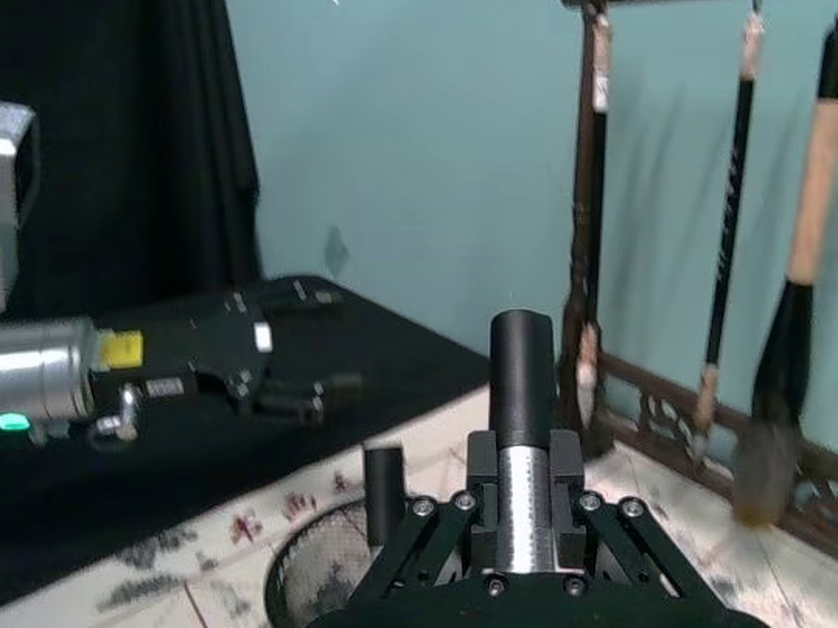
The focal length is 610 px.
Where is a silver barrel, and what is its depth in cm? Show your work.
Position in the image: (47, 356)
Edges: (48, 320), (48, 418)
Span in the image = 418 - 320 = 98 px
True span ≈ 5.2 cm
Distance from the camera = focal length × true span / span in the image = 610 × 5.2 / 98 = 32.4 cm
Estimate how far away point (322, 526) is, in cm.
28.6
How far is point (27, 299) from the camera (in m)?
0.799
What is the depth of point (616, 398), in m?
0.504
